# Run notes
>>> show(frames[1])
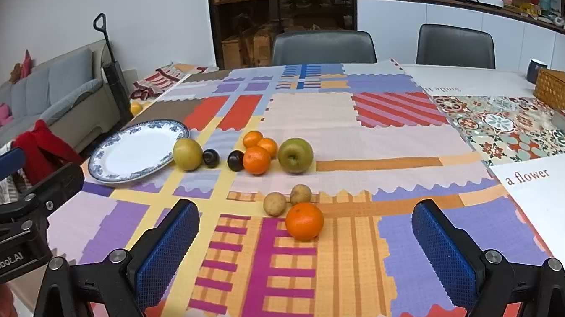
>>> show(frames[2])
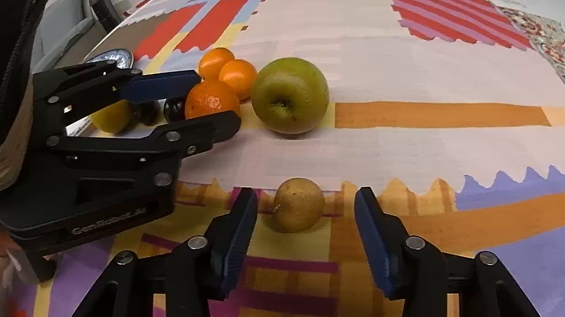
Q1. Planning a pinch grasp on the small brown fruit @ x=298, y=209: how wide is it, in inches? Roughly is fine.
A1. 1

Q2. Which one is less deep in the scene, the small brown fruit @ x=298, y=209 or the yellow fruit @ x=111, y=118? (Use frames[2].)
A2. small brown fruit

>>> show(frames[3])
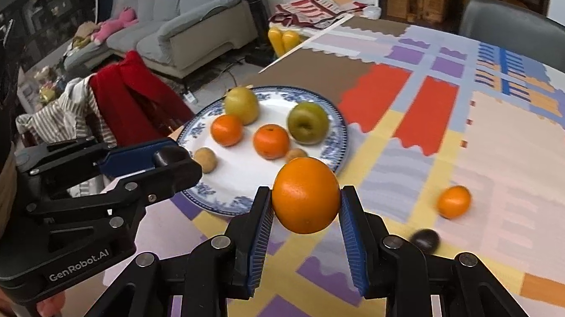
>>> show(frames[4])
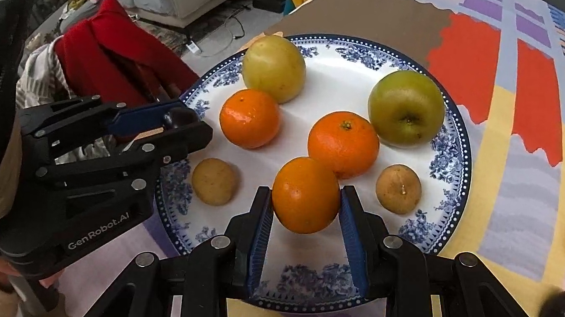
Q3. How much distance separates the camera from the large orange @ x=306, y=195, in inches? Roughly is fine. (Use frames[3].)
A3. 4

